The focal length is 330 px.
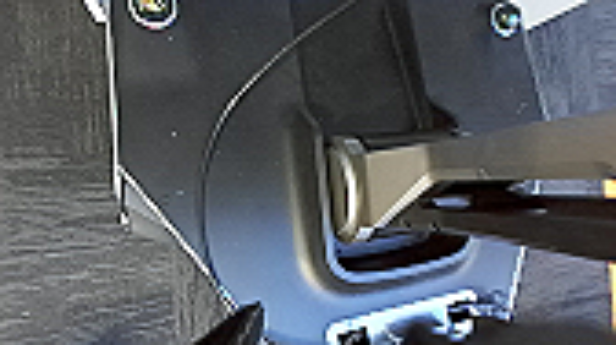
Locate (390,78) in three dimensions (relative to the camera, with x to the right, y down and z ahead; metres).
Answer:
(0.134, -0.158, 0.506)

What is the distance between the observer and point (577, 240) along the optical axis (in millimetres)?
173

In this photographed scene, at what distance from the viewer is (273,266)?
38.4 cm

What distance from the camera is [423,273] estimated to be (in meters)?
0.436

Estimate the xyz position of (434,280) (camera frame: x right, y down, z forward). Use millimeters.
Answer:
(176, 134, 441)

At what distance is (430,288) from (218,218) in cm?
29.3

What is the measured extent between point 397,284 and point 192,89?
1.156 ft

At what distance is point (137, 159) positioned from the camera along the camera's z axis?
364mm

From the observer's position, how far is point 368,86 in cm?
49.3

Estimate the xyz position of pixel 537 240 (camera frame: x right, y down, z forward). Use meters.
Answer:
(0.137, 0.035, 0.192)

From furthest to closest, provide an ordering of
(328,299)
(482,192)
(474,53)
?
(474,53) > (328,299) > (482,192)

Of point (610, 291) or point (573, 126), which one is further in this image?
point (610, 291)

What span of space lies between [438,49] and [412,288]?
35.7cm

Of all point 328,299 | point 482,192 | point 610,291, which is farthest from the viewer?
point 610,291

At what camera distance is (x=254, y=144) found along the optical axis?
15.78 inches

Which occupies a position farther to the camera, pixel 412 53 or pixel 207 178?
pixel 412 53

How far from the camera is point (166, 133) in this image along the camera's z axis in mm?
375

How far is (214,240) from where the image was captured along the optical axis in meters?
0.371

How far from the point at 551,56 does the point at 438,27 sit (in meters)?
0.689

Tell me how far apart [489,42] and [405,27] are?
0.149m

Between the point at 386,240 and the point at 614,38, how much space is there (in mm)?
1156

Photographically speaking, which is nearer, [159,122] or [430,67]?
[159,122]

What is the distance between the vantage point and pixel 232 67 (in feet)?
1.341
